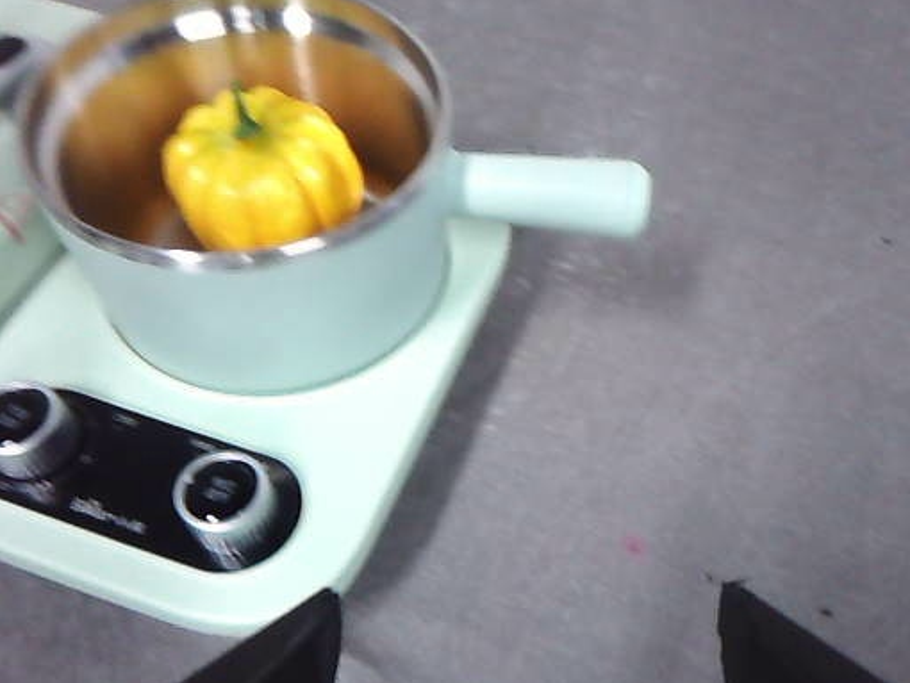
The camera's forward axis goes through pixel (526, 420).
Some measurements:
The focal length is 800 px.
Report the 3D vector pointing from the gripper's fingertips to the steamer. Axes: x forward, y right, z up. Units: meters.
(0.165, -0.082, 0.076)
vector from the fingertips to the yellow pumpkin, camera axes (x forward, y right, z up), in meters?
(0.211, -0.111, 0.135)
